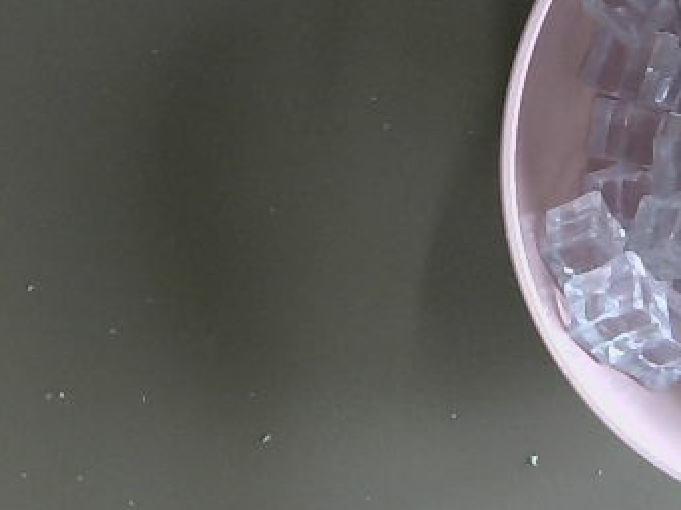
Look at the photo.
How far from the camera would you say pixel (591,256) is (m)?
Roughly 0.276 metres.

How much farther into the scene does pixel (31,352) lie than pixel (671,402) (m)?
Roughly 0.067 metres.

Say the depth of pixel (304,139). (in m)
Roughly 0.328 metres.

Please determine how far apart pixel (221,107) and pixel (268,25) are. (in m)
Roughly 0.033 metres.

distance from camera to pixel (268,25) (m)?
Roughly 0.320 metres.

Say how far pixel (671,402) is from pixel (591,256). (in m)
Roughly 0.052 metres.

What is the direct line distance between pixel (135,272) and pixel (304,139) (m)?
Roughly 0.076 metres.

